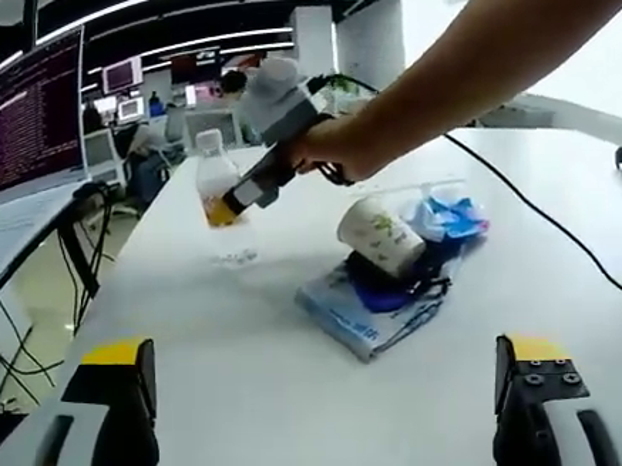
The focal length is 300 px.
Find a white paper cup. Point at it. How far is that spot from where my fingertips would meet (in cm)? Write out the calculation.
Where the fingertips would meet: pixel (309, 331), depth ≈ 12.4 cm
White paper cup: pixel (369, 230), depth ≈ 32.3 cm
Forward = object depth − fingertip depth = 32.3 − 12.4 = 19.9 cm
Right of the fingertips ≈ 6.1 cm
Down from the fingertips ≈ -3.5 cm
Straight-line distance = √(forward² + right² + down²) = √(19.9² + 6.1² + (-3.5)²) = 21.1 cm
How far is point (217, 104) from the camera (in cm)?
201.5
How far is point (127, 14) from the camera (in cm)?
347.4
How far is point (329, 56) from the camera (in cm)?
538.5
